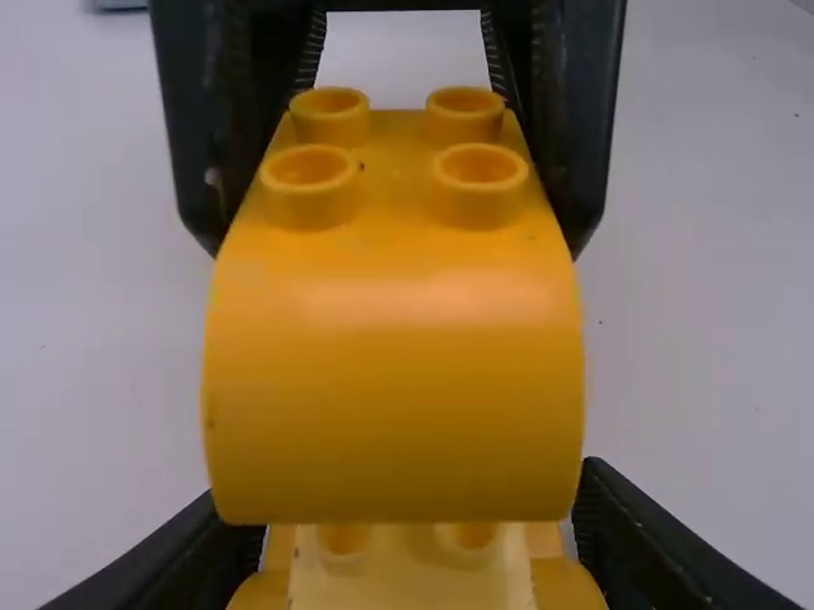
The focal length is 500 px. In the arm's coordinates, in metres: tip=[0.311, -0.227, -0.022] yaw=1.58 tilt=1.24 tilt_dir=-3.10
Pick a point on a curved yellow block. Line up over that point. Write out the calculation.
Curved yellow block: pixel (396, 383)
Where the gripper would land: (420, 489)
Gap right in the image ≈ 0.004 m
Gap up in the image ≈ -0.017 m (as if seen from straight overhead; perspective puts the point's pixel above the landing spot)
Image right, in the arm's axes = (cos(yaw), sin(yaw)) = (cos(1.58), sin(1.58)) = (-0.009, 1.000)
Image up, in the arm's axes = (-sin(yaw), cos(yaw)) = (-1.000, -0.009)
Move = gap right × image right + gap up × image up = 0.004 × (-0.009, 1.000) + (-0.017) × (-1.000, -0.009) = (0.017, 0.004) m
New position = tip + move = (0.311, -0.227) + (0.017, 0.004) = (0.328, -0.223) m
Distance to move = √(0.017² + 0.004²) = 0.017 m
Lined up before the move (within 0.02 m)? 0.017 < 0.02, so yes
